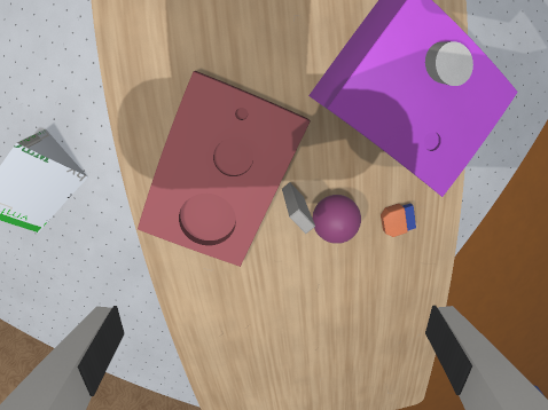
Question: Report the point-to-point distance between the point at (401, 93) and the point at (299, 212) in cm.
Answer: 10

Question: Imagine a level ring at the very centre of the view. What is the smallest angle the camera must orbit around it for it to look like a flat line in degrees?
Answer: 66

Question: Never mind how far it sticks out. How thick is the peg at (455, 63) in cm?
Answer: 3

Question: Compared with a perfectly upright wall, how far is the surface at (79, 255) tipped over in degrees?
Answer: 90

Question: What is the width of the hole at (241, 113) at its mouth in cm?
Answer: 1

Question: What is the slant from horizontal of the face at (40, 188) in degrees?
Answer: 40

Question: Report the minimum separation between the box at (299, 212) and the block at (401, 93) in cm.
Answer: 7

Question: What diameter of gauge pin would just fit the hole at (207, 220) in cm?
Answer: 5

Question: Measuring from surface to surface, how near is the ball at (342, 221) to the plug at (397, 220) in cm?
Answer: 3

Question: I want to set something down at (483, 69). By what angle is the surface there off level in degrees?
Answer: 0

